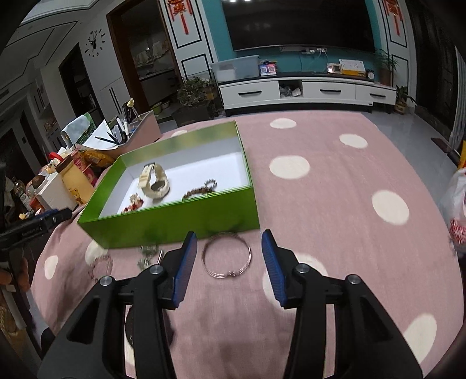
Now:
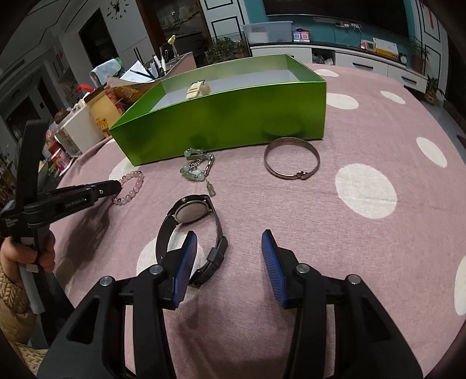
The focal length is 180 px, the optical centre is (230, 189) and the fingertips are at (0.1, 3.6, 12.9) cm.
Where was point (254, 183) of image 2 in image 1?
[193, 280]
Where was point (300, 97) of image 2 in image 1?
[233, 202]
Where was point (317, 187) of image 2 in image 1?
[247, 284]
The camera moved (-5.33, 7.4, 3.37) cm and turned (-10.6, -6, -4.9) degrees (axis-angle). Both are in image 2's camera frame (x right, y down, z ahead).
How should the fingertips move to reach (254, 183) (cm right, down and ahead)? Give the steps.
In image 1: (193, 280)
Lens distortion: too large to triangulate
Estimated depth ≈ 17.5 cm
Right of the camera = (x − centre x) × depth / focal length = (254 − 230) × 17.5 / 180 = 2.3 cm
Down from the camera = (y − centre y) × depth / focal length = (183 − 189) × 17.5 / 180 = -0.6 cm
From the fingertips = (right, down, depth) − fingertips = (2.3, -0.6, 17.5) − (0.1, 3.6, 12.9) = (2.2, -4.2, 4.6) cm
Between the fingers? no
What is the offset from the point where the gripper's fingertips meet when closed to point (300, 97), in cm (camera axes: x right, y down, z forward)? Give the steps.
In image 1: (233, 202)
Lens distortion: too large to triangulate
Estimated depth ≈ 15.5 cm
Right of the camera ≈ 7.0 cm
Down from the camera ≈ -9.2 cm
From the fingertips = (right, down, depth) − fingertips = (7.0, -9.2, 15.5) − (0.1, 3.6, 12.9) = (6.9, -12.8, 2.6) cm
Between the fingers? no
